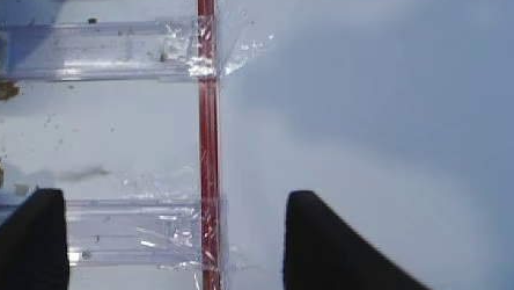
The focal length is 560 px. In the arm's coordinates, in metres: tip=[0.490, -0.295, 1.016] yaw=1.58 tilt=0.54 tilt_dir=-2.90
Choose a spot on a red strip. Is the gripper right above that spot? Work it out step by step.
Red strip: pixel (213, 283)
Where the gripper would land: (223, 189)
Offset right in the image ≈ -0.005 m
Offset up in the image ≈ -0.052 m
Image right, in the arm's axes = (cos(yaw), sin(yaw)) = (cos(1.58), sin(1.58)) = (-0.009, 1.000)
Image up, in the arm's axes = (-sin(yaw), cos(yaw)) = (-1.000, -0.009)
Move = offset right · image right + offset up · image up = -0.005 · (-0.009, 1.000) + (-0.052) · (-1.000, -0.009) = (0.052, -0.005) m
Goal = tip + move = (0.490, -0.295) + (0.052, -0.005) = (0.542, -0.300) m
Length of the move = √(0.052² + (-0.005)²) = 0.052 m
Lined up (within 0.02 m)? 0.052 ≥ 0.02, so no
